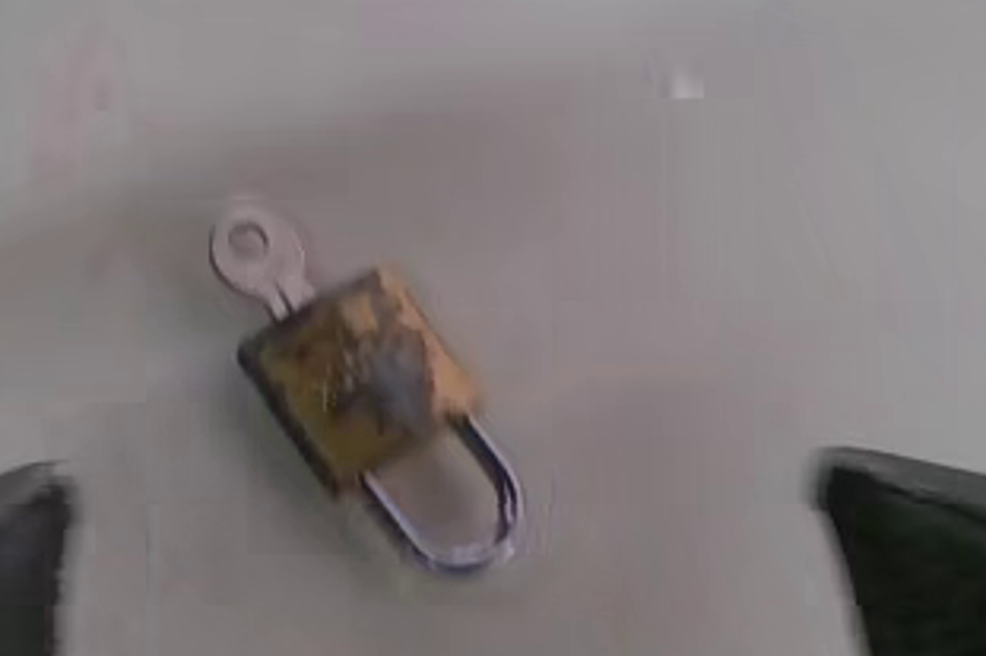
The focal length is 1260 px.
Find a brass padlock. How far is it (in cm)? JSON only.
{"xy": [353, 372], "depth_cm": 15.5}
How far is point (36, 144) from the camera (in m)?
0.172
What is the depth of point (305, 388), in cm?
15.6
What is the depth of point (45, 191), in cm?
16.9
